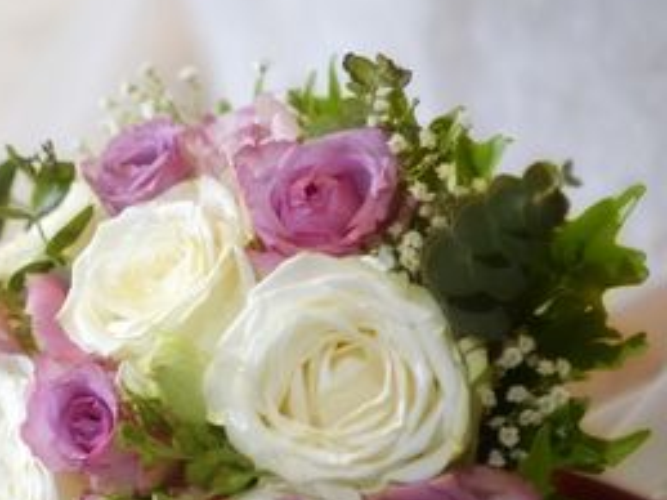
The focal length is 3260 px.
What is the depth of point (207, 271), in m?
0.89
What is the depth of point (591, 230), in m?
0.86
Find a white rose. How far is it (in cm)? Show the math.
Location: (341, 377)
Edge pixels: (222, 338), (472, 421)
Size in the image = sqrt((472 - 222)**2 + (421 - 338)**2) = 263 px
Physical size ~ 6.9 cm
Depth = focal length * physical size / size in the image = 3260 * 6.9 / 263 = 85.5 cm
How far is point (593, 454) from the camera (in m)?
0.87
